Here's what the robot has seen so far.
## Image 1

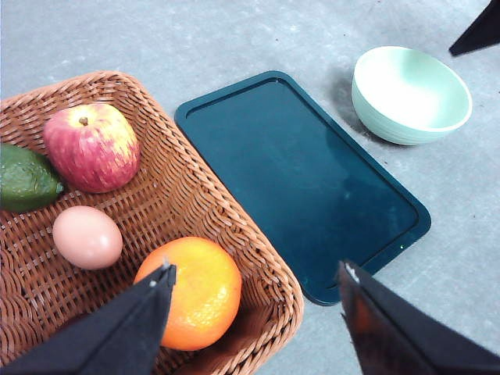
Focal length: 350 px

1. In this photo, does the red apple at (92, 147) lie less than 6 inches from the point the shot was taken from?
No.
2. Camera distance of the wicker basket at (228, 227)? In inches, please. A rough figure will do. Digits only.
11
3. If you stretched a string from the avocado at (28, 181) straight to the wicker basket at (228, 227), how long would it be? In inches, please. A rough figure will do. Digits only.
6
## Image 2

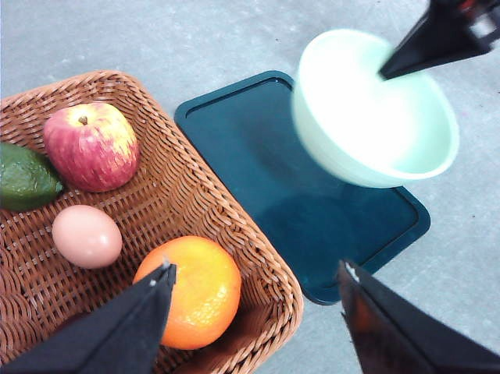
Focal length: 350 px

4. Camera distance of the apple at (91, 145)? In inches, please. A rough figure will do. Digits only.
11
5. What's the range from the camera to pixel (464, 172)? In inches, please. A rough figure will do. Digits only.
17
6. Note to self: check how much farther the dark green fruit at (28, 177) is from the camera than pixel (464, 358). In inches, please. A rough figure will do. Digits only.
8
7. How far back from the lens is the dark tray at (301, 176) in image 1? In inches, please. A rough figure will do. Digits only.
15
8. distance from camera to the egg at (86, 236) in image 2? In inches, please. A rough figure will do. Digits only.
11
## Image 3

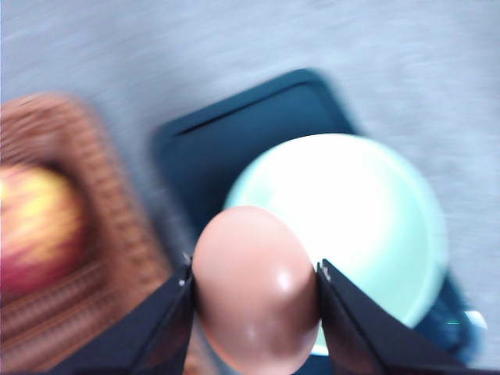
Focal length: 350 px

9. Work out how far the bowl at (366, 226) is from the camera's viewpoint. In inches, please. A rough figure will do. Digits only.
11
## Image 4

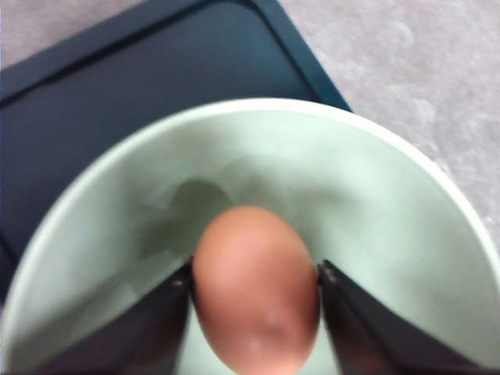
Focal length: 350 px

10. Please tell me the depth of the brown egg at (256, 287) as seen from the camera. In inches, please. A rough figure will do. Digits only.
4
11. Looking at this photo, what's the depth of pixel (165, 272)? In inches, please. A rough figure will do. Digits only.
6
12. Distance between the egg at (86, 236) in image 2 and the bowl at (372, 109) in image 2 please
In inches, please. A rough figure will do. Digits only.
11
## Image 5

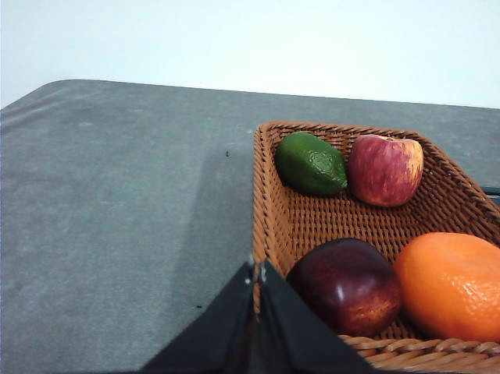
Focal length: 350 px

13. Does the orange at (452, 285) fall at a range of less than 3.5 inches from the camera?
No.
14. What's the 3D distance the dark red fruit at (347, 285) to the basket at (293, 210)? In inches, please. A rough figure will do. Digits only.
6
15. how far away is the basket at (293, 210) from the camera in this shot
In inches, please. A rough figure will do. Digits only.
14
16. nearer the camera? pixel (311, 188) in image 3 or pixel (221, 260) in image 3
pixel (221, 260) in image 3
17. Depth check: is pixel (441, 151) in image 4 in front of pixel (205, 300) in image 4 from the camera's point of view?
No.
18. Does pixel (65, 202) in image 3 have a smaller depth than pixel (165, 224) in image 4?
No.
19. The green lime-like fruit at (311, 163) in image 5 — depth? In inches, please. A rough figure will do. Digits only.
14
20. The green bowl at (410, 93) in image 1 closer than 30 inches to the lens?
Yes.
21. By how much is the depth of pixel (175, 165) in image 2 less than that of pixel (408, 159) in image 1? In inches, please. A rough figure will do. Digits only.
4
